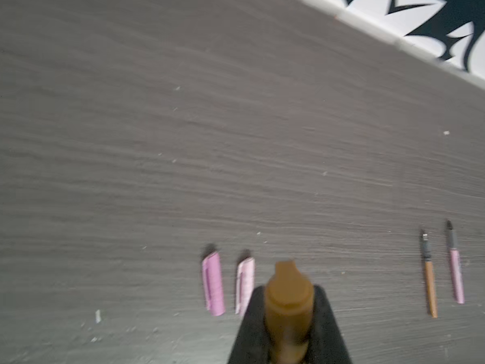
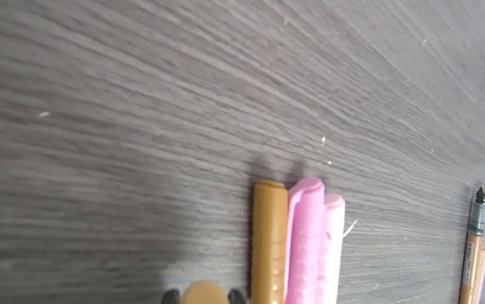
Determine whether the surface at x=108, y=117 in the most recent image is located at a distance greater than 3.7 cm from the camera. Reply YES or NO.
YES
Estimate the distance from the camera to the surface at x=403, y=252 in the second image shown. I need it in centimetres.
approximately 23.8 cm
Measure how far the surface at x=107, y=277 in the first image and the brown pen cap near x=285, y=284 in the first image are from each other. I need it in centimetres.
approximately 25.7 cm
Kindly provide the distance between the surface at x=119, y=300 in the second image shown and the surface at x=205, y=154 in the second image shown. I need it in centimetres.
approximately 5.0 cm
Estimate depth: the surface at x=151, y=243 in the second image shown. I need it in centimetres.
approximately 9.6 cm
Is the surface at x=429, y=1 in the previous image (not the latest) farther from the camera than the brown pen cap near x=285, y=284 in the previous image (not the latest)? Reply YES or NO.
YES
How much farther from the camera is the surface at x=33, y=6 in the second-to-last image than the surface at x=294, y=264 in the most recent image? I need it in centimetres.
13.6 cm
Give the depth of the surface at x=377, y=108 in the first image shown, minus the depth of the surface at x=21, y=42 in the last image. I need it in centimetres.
31.6 cm
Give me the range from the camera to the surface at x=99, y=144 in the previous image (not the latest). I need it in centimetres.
approximately 28.6 cm
